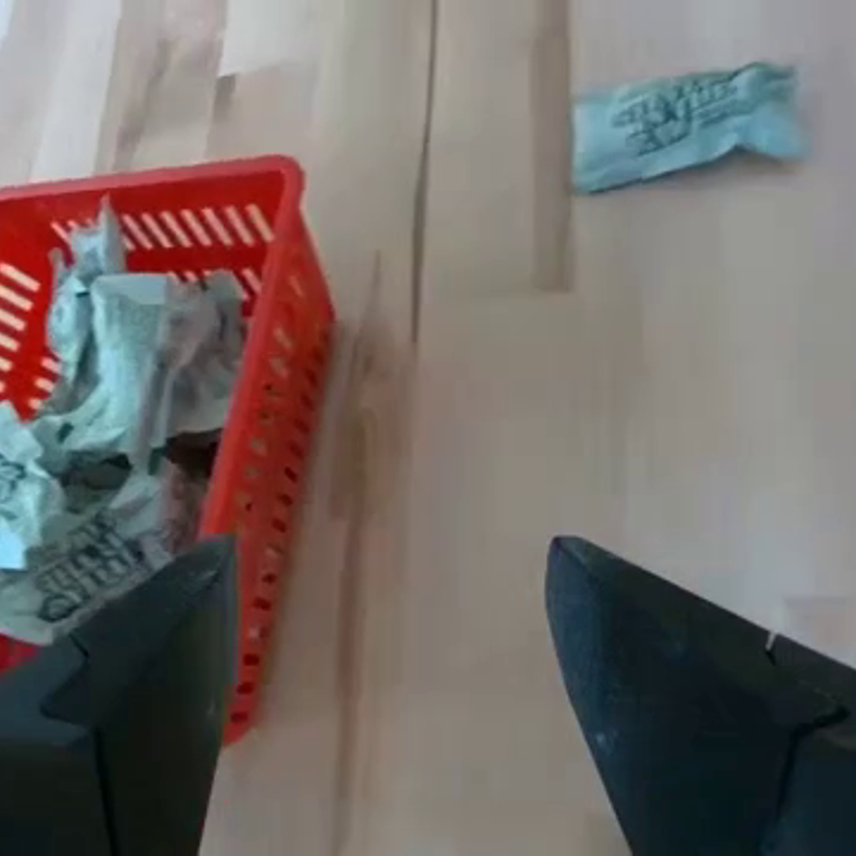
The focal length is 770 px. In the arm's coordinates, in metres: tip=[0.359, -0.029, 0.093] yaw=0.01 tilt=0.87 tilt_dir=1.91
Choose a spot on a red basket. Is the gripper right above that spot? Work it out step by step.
Red basket: at (210, 215)
Going straight down, the gripper lands at: (499, 668)
Gap right in the image ≈ -0.058 m
Gap up in the image ≈ 0.115 m
Image right, in the arm's axes = (cos(yaw), sin(yaw)) = (cos(0.01), sin(0.01)) = (1.000, 0.010)
Image up, in the arm's axes = (-sin(yaw), cos(yaw)) = (-0.010, 1.000)
Move = gap right × image right + gap up × image up = -0.058 × (1.000, 0.010) + 0.115 × (-0.010, 1.000) = (-0.059, 0.114) m
Goal = tip + move = (0.359, -0.029) + (-0.059, 0.114) = (0.300, 0.085) m
Distance to move = √((-0.059)² + 0.114²) = 0.128 m
Lined up (within 0.02 m)? 0.128 ≥ 0.02, so no
